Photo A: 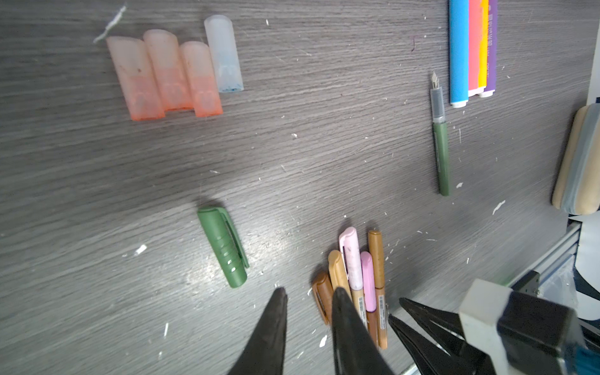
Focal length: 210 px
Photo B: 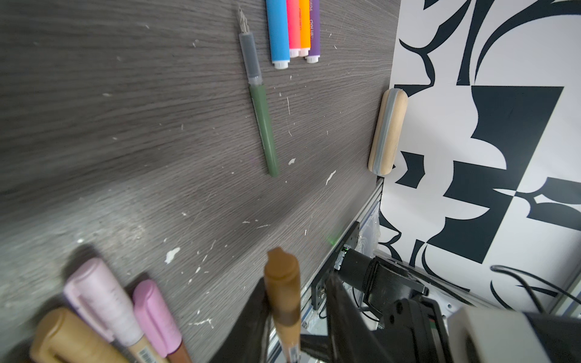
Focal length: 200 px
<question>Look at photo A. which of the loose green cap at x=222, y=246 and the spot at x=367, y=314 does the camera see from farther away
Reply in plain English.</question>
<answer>The more distant is the spot at x=367, y=314.</answer>
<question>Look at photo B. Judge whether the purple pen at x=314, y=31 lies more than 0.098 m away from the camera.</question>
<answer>Yes</answer>
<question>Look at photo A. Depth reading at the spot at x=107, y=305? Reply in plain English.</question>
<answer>Roughly 0.136 m.</answer>
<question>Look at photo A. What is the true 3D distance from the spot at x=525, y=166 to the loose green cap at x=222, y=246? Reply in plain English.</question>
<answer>I get 0.443 m.</answer>
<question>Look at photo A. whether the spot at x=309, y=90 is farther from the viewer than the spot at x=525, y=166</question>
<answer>No</answer>
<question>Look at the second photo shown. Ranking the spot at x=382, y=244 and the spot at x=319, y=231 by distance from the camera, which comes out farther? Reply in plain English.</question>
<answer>The more distant is the spot at x=382, y=244.</answer>
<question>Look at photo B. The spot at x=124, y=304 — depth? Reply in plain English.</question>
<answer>It's roughly 0.113 m from the lens.</answer>
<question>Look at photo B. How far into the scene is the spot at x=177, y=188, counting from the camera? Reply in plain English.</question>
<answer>Roughly 0.133 m.</answer>
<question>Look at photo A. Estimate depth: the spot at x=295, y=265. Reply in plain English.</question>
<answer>Close to 0.184 m.</answer>
